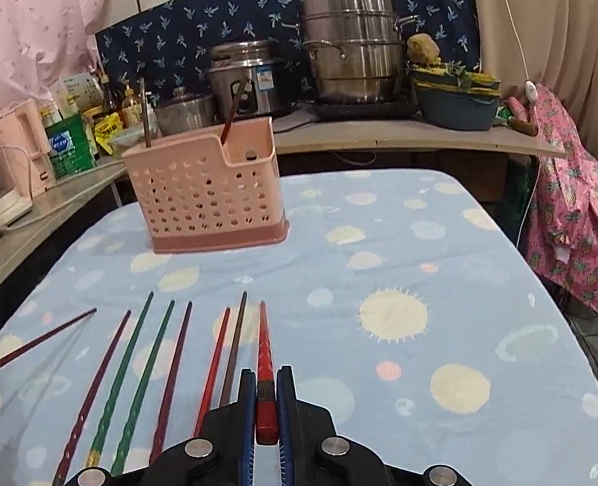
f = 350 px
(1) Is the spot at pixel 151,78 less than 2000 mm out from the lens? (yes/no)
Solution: Yes
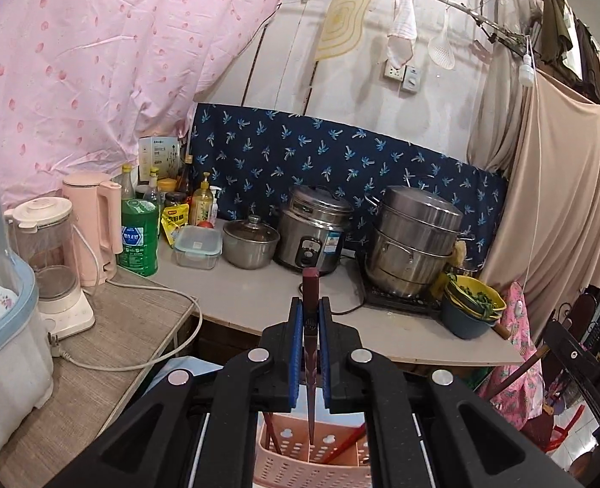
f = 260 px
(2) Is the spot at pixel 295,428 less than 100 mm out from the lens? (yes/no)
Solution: No
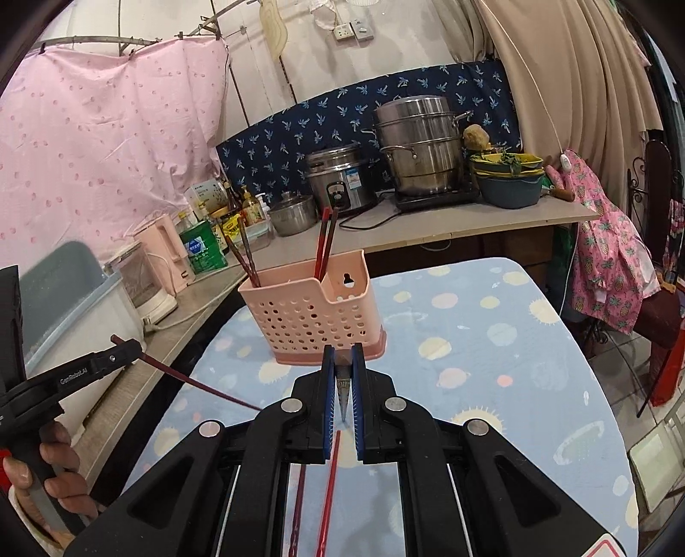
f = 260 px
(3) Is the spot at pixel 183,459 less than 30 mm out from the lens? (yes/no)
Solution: No
